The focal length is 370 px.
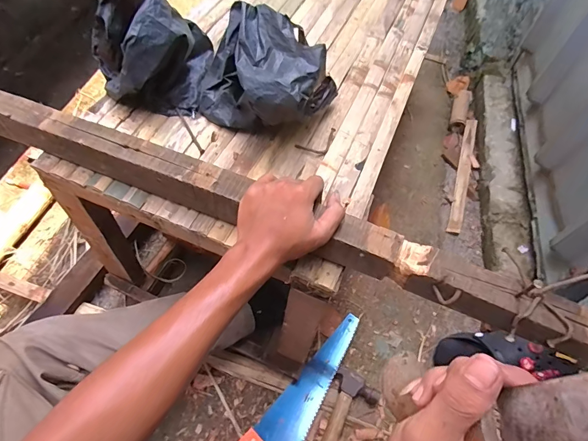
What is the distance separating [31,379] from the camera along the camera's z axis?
425mm

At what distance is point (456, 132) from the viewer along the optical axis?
49.19 inches

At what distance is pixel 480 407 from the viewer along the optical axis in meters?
0.203

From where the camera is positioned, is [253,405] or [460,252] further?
[460,252]

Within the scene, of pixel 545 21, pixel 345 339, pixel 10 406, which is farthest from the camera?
pixel 545 21

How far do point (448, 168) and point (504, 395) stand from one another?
41.52 inches

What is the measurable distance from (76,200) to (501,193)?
1.025 m

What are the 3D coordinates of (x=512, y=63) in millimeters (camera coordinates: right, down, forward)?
(740, -534, 1315)

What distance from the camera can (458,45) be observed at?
1521 millimetres

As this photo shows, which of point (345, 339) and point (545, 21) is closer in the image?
point (345, 339)

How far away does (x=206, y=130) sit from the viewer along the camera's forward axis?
0.565 meters

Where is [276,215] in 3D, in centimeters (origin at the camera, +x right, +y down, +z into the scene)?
(-2.0, -0.5, 38.7)

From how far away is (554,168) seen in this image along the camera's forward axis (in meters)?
0.931

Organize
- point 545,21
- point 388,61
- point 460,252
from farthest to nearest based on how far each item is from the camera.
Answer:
point 545,21 → point 460,252 → point 388,61

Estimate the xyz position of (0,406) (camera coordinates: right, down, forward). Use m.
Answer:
(-0.341, 0.216, 0.402)

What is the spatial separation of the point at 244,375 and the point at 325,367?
0.562ft

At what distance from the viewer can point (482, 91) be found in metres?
1.313

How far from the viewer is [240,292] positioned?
36.3 cm

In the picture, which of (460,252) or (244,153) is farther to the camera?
(460,252)

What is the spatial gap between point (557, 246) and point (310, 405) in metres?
0.609

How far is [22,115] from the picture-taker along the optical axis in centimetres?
45.7

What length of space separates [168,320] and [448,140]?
3.708ft

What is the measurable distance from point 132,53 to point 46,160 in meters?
0.194
